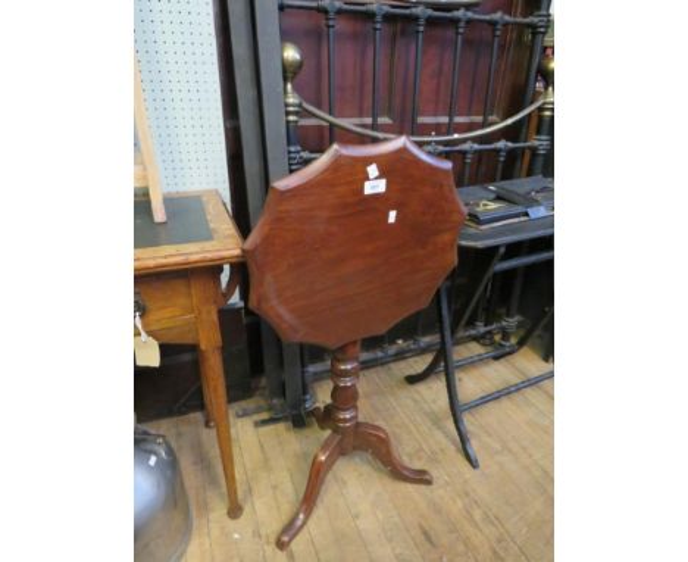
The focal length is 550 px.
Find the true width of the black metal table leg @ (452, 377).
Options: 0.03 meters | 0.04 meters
0.03 meters
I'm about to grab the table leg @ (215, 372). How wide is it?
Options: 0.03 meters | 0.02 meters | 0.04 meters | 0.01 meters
0.04 meters
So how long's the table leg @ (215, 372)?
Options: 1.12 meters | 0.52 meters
0.52 meters
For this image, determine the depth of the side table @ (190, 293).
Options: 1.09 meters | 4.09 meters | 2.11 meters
1.09 meters
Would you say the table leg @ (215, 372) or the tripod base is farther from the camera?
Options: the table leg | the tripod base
the tripod base
